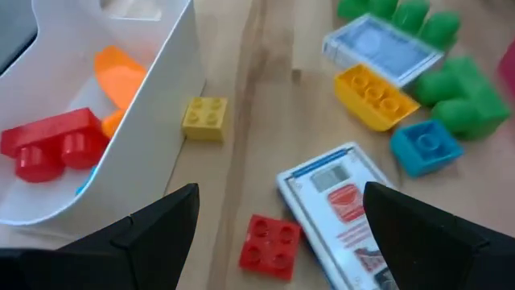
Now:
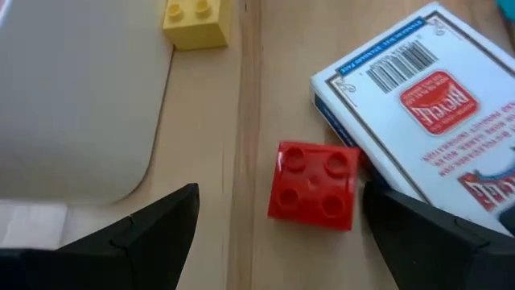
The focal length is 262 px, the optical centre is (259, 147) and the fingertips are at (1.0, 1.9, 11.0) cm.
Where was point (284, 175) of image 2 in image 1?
[252, 237]
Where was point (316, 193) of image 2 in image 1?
[271, 252]
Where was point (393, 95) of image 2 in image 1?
[323, 194]
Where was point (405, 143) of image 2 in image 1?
[327, 226]
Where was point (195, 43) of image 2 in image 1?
[201, 137]
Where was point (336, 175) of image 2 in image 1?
[285, 241]
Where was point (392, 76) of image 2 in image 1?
[324, 182]
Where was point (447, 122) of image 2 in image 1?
[351, 216]
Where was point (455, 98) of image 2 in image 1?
[357, 202]
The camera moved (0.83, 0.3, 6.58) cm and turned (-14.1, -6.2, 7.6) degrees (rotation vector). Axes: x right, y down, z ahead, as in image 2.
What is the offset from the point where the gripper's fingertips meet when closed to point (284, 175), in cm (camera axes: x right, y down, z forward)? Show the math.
Same point in image 1: (252, 237)
Lens distortion: small
With the camera's turn undone = (252, 237) rotated by (14.1, 6.2, -7.6) degrees = (287, 168)
Parallax in y = 168 - 175 = -7 px, too small to triangulate
Depth ≈ 10.5 cm
Right of the camera = (x - centre x) * depth / focal length = (284 - 259) * 10.5 / 262 = 1.0 cm
Down from the camera = (y - centre y) * depth / focal length = (175 - 147) * 10.5 / 262 = 1.1 cm
Offset = (right, down, depth) - fingertips = (1.0, 1.1, 10.5) - (1.0, 1.9, 11.0) = (0.0, -0.8, -0.5) cm
Is that point where the fingertips would close? yes
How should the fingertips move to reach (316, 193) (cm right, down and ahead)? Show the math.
Same point in image 1: (271, 252)
Lens distortion: small
With the camera's turn undone = (271, 252) rotated by (14.1, 6.2, -7.6) degrees = (307, 179)
Parallax in y = 179 - 193 = -14 px
Pixels from centre = 179 - 147 = 32 px
Depth = (focal length * move down - pixels from centre * move ahead) / parallax = (262 * 0.3 - 32 * 6.58) / (-14) = (78.6 - 210.56) / (-14) = -131.96 / (-14) = 9.4 cm
Right of the camera = (x - centre x) * depth / focal length = (316 - 259) * 9.4 / 262 = 2.0 cm
Down from the camera = (y - centre y) * depth / focal length = (193 - 147) * 9.4 / 262 = 1.7 cm
Offset = (right, down, depth) - fingertips = (2.0, 1.7, 9.4) - (1.0, 1.9, 11.0) = (1.0, -0.2, -1.6) cm
Is that point where the fingertips would close? yes
